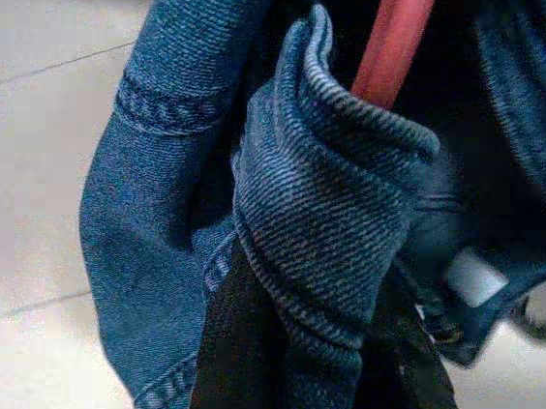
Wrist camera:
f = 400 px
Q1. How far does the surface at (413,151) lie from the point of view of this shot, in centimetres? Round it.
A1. 6 centimetres

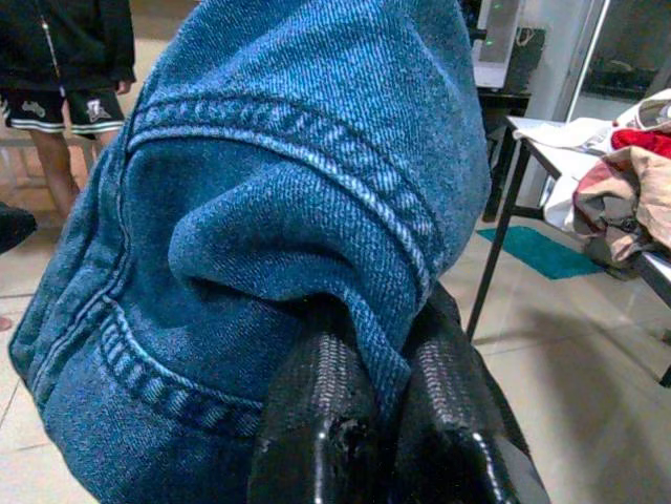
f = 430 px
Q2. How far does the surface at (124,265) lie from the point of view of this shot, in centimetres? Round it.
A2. 12 centimetres

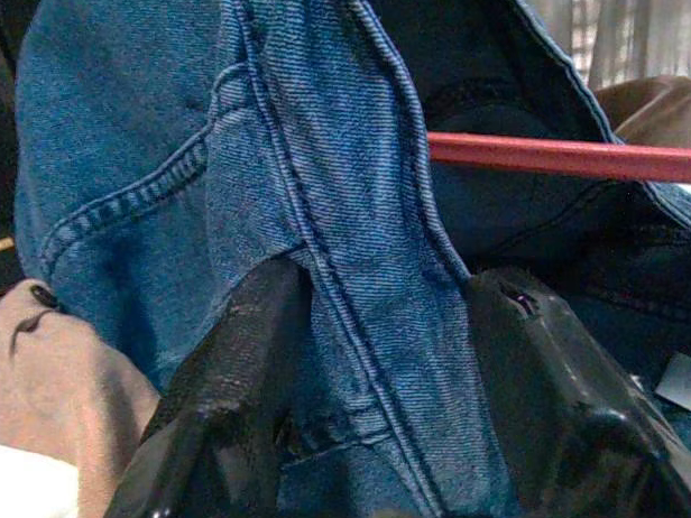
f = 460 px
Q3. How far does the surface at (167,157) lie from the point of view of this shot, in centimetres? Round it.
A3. 14 centimetres

